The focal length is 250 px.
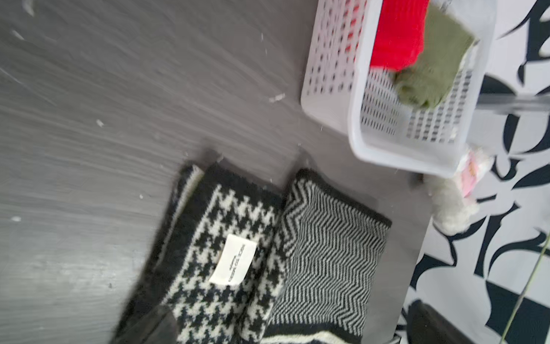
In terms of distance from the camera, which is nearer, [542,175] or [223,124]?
[223,124]

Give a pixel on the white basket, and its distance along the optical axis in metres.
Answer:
(354,141), 0.199 metres

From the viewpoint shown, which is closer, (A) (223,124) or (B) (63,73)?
(B) (63,73)

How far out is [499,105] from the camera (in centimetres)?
71.1

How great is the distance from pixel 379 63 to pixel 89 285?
35.0cm

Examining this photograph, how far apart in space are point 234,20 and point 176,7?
0.163 feet

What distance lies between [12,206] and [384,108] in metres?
0.440

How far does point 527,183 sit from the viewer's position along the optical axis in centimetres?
63.1

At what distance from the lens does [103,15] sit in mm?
170

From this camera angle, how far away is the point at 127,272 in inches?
8.19

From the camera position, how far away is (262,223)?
0.278 m

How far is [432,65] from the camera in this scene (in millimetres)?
350

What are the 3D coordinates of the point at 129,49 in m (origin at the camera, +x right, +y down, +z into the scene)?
(-0.102, -0.080, 0.182)

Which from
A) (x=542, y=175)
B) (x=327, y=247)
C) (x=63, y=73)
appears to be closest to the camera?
(x=63, y=73)

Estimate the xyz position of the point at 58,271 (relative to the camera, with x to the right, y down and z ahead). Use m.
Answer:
(-0.151, 0.065, 0.178)

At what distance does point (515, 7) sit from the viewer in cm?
47.1

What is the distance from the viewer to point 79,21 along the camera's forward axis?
163 millimetres

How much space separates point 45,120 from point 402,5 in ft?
1.077
